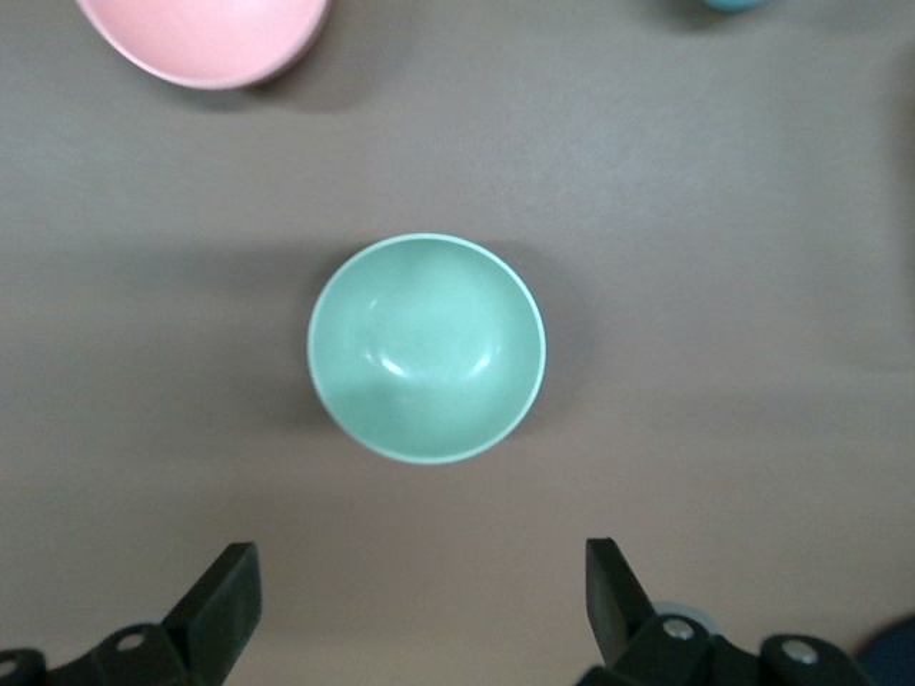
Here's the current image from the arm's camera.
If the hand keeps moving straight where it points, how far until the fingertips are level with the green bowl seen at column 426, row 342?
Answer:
About 7.6 inches, forward only.
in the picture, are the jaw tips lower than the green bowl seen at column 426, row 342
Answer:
Yes.
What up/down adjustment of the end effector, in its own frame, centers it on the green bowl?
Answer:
Moving 1.6 inches up aligns it.
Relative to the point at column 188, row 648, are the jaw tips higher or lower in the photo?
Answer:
The jaw tips are higher in the photo.
